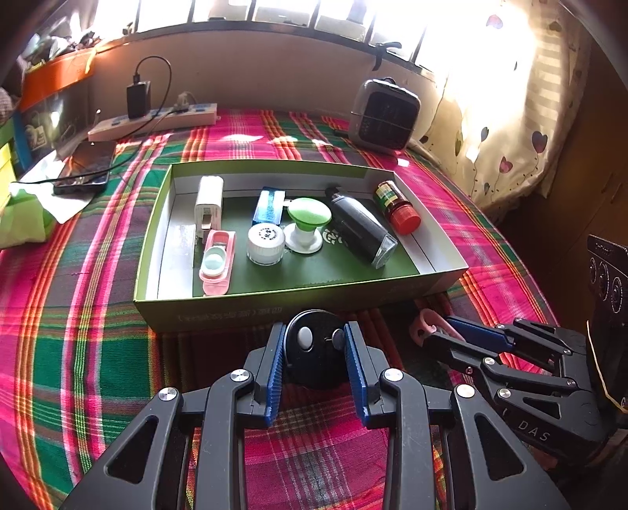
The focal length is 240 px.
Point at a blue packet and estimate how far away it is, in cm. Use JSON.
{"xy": [269, 206], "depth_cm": 19.3}
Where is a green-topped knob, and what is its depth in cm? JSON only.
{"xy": [308, 223], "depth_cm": 16.7}
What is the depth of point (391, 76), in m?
0.450
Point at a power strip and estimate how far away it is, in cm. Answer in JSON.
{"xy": [153, 121], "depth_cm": 28.9}
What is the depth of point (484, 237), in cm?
30.2
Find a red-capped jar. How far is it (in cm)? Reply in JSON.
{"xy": [397, 206], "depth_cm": 22.5}
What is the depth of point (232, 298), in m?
0.112
